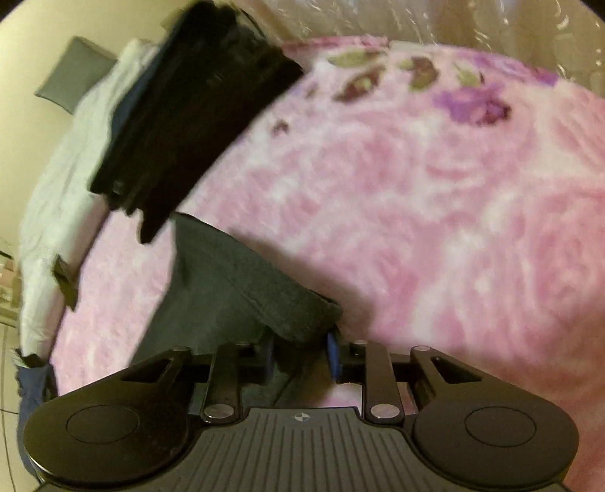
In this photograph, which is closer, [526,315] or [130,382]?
[130,382]

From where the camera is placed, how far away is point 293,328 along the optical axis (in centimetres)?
12.5

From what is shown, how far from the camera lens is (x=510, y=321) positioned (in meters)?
0.105

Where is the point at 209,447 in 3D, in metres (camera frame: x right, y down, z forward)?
(-0.019, 0.039, 0.043)

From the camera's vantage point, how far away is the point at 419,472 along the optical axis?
3.5cm

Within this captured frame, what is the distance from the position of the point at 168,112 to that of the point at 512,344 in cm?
41.6

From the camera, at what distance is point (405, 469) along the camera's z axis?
0.120ft

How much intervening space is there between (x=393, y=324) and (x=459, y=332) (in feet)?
0.120

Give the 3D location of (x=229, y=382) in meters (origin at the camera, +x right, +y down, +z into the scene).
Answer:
(-0.020, 0.036, 0.069)

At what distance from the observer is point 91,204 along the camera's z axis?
0.572 meters

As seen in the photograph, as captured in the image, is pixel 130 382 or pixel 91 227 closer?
pixel 130 382

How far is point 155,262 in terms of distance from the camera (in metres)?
0.312

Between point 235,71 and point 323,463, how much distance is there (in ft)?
1.228

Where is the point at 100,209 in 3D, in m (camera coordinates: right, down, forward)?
(-0.542, -0.118, 0.592)

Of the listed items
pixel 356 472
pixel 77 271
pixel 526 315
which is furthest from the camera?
pixel 77 271

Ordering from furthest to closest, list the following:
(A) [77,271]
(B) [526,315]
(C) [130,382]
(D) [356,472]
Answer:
(A) [77,271], (B) [526,315], (C) [130,382], (D) [356,472]

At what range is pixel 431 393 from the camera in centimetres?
6.0

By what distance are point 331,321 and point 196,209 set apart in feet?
0.735

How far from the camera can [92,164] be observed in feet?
1.921

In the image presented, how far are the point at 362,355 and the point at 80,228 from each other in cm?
79.8

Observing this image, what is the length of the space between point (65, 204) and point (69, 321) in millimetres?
365

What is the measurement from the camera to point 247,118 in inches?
12.05

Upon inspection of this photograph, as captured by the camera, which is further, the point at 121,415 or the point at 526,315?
the point at 526,315
